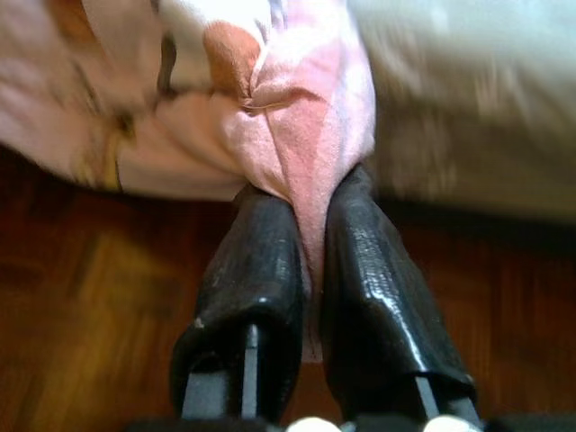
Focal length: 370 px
please estimate depth for the spot at pixel (438, 116)
Give it in cm.
46.5 centimeters.
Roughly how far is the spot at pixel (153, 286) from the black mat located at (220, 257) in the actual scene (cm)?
Black mat not found.
Give the pixel coordinates of any blanket.
(298, 126)
